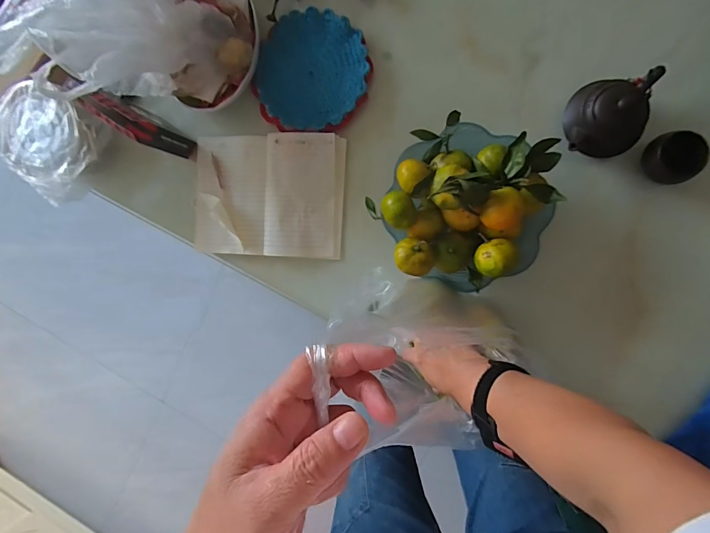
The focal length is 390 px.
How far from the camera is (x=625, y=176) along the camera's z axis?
0.58 meters

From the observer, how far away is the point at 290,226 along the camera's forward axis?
0.63 metres

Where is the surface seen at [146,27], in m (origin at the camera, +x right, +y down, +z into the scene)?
(-0.282, -0.323, 0.526)

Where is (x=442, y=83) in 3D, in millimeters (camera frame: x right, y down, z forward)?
(137, -288, 617)

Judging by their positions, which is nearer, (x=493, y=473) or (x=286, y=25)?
(x=493, y=473)

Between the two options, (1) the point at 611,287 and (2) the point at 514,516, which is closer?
(2) the point at 514,516

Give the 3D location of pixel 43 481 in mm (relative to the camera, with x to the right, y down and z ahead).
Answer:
(-1026, 708, 1289)

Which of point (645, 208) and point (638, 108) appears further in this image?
point (645, 208)

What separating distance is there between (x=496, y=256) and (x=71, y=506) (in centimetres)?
157.2

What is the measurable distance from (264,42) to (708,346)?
807mm

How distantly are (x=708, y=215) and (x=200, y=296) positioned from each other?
3.997ft

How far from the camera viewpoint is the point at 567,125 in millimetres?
557

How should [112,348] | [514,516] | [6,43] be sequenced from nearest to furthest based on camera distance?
1. [514,516]
2. [6,43]
3. [112,348]

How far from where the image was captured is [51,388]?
1.33 metres

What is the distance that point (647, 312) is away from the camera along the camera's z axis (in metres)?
0.59

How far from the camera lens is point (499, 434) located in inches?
14.94

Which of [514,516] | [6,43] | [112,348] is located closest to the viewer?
[514,516]

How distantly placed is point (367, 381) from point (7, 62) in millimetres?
732

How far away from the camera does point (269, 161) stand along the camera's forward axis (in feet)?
2.09

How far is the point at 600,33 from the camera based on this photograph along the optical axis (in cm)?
55.9

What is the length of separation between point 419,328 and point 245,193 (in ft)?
1.19

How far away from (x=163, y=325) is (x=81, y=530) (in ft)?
2.23

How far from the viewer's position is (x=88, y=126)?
2.020ft
